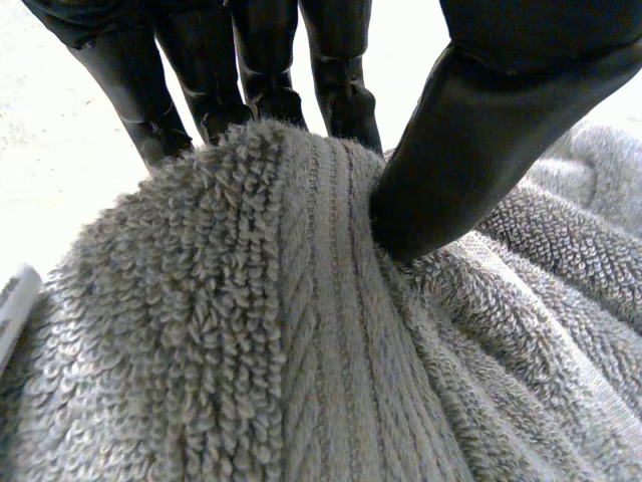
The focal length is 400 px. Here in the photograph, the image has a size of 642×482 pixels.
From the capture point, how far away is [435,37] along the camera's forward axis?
0.91 m

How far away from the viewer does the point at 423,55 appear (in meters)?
0.90

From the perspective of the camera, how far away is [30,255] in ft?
1.88

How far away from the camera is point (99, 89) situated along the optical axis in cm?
58.3

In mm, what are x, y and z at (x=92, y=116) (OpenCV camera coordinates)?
(-343, -191, 585)

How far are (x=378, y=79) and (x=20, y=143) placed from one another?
0.66 m

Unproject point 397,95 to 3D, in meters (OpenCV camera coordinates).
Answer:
(0.170, -0.333, 0.880)

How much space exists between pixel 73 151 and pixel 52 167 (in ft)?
0.12

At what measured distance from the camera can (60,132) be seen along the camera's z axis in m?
0.57

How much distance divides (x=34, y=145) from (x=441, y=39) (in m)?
0.85

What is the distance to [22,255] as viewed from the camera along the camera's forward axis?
569 mm

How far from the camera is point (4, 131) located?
53.4 cm

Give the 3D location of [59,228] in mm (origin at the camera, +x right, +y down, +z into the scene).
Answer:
(-394, -24, 587)

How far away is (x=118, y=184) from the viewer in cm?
61.9

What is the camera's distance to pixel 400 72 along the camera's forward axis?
2.867ft
